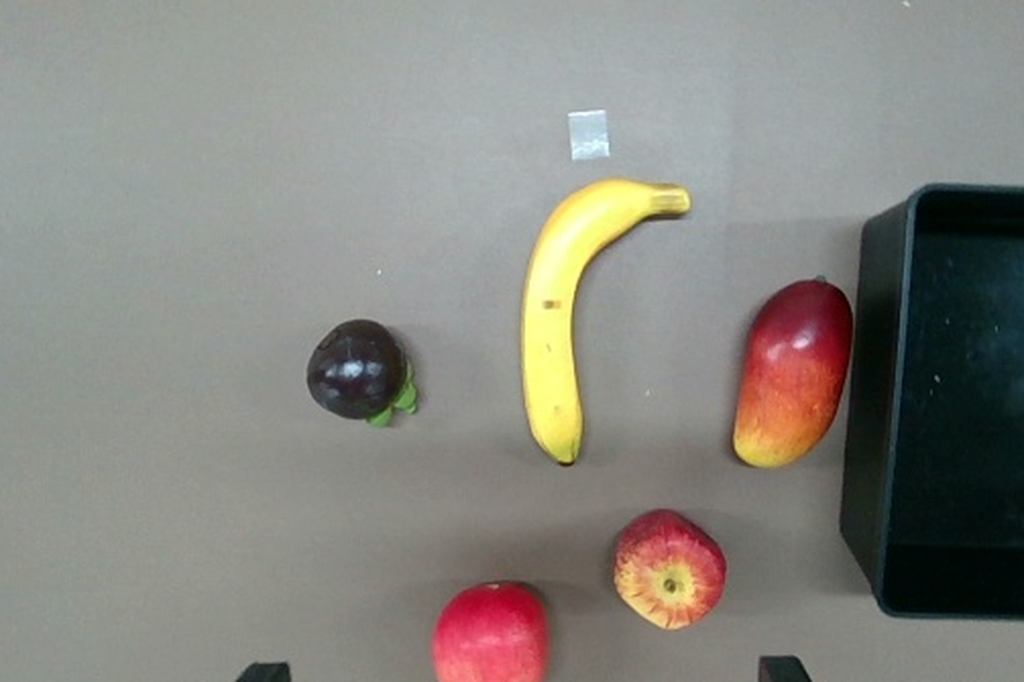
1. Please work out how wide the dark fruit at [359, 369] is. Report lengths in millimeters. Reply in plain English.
Width-wise, the dark fruit at [359, 369] comes in at 62 millimetres.
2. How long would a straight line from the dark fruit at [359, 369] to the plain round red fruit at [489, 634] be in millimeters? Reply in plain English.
From the dark fruit at [359, 369] to the plain round red fruit at [489, 634] it is 182 millimetres.
